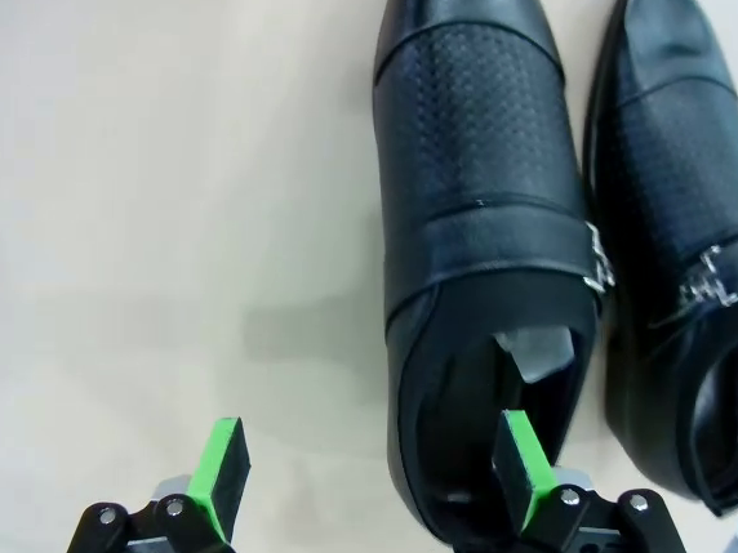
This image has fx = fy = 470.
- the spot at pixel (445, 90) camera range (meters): 0.156
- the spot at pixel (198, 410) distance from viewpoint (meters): 0.232
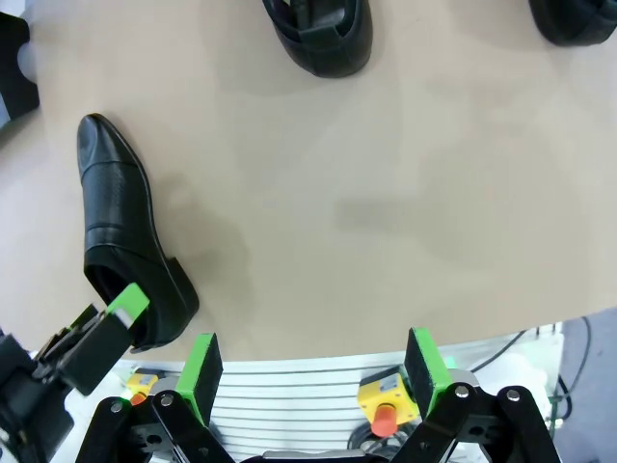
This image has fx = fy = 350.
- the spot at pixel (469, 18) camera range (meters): 0.248
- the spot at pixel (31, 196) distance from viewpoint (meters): 0.423
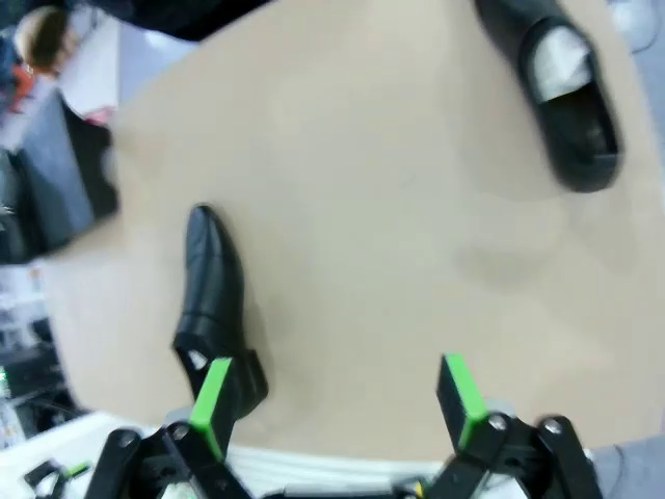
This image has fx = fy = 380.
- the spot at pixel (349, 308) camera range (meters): 0.412
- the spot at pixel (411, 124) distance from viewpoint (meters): 0.359
